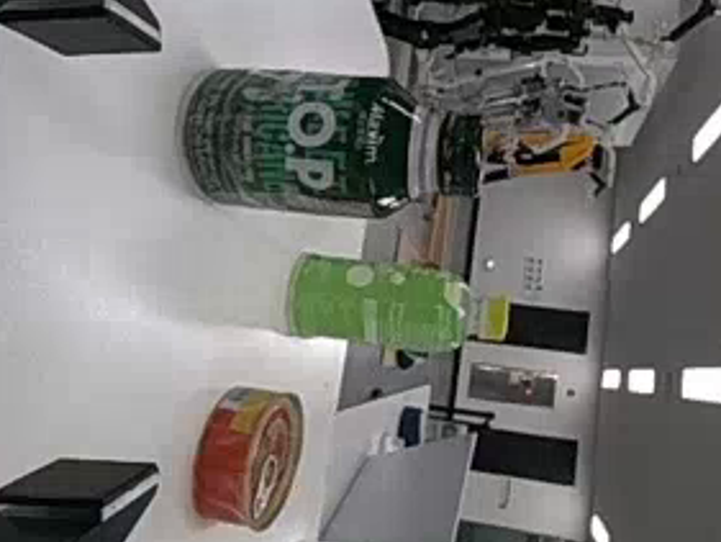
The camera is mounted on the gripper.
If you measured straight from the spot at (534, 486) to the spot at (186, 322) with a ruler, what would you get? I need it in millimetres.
~8419 millimetres

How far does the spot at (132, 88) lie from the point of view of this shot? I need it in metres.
~0.223 metres

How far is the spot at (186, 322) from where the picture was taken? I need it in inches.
~11.0 inches

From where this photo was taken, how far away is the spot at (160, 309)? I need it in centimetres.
~25.9 centimetres

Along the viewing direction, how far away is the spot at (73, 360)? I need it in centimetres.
~21.2 centimetres

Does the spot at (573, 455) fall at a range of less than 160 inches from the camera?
no

